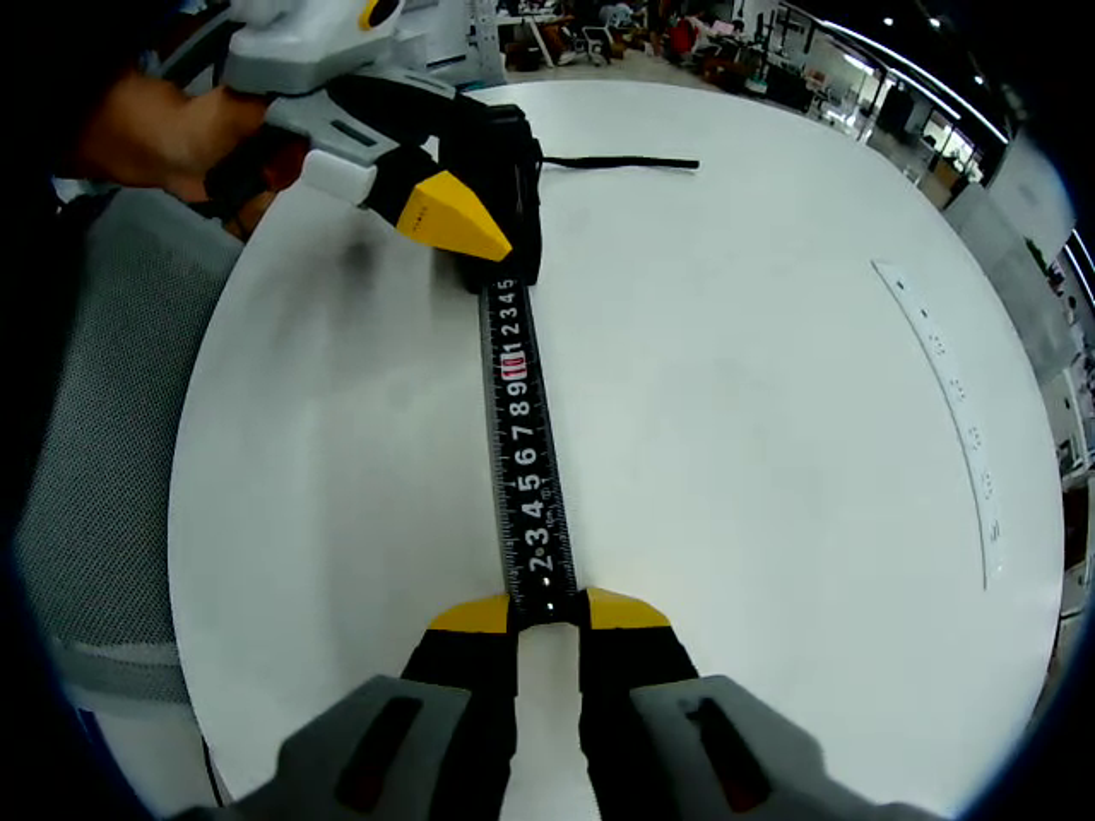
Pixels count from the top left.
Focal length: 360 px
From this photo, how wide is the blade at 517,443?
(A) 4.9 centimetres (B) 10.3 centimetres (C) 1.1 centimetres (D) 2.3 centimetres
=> (D)
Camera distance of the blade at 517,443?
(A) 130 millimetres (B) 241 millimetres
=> (A)
